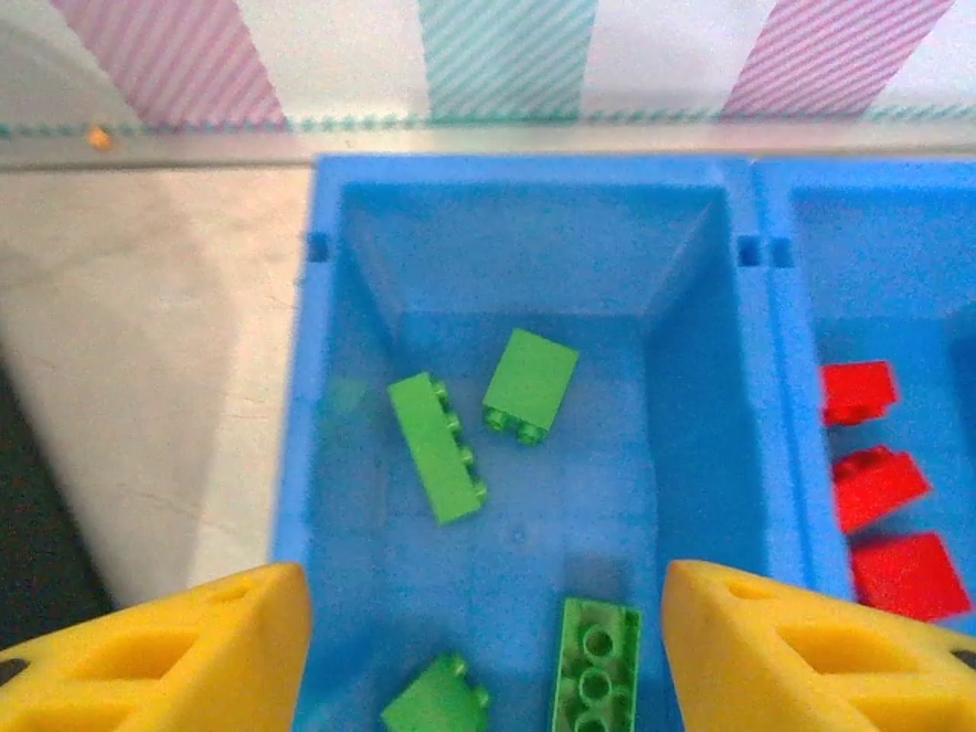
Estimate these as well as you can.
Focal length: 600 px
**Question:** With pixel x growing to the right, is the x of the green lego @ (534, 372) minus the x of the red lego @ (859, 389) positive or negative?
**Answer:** Negative

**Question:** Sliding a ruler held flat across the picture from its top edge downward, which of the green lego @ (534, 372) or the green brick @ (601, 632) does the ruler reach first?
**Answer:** The green lego

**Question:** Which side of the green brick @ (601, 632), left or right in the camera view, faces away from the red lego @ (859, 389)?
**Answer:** Left

